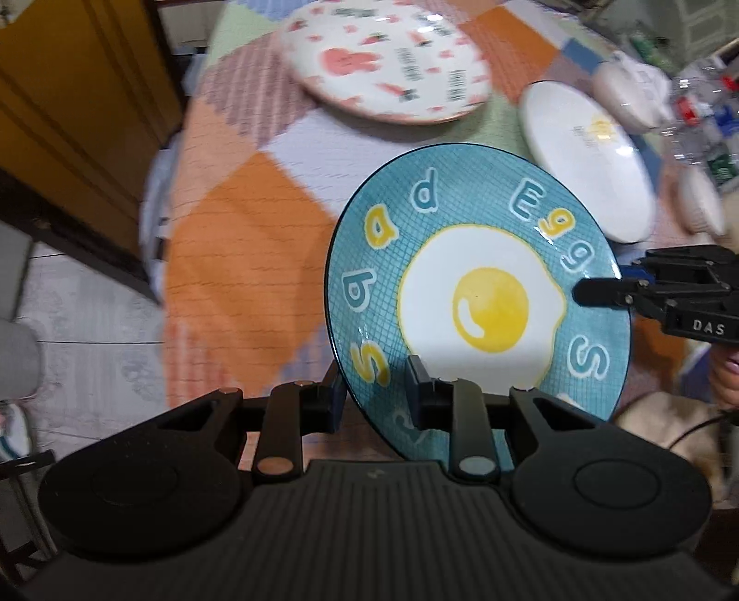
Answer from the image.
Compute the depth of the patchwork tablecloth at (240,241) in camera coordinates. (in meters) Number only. 0.216
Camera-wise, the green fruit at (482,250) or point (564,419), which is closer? no green fruit in view
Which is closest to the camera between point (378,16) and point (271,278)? point (271,278)
